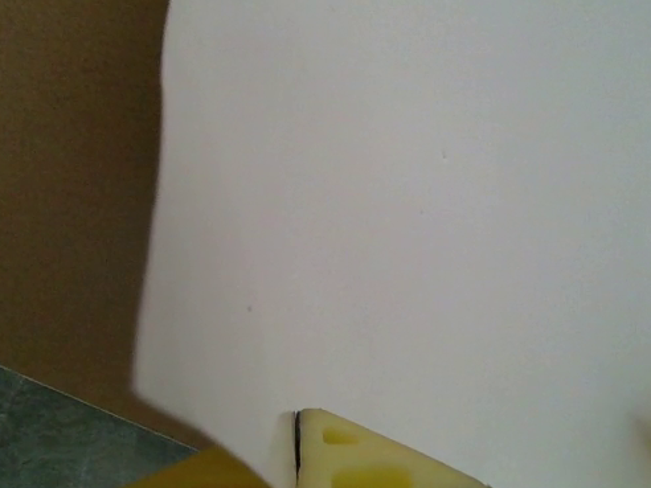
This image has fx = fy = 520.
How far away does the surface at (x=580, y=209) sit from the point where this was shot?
0.293 m
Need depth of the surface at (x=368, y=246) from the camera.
0.195 m
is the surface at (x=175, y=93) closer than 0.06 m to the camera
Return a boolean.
False
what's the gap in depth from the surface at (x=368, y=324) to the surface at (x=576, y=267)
0.091 m
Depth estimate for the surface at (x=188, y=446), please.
0.148 m
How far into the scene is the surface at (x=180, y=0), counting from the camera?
0.158 m
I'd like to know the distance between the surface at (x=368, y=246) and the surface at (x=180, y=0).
0.104 m
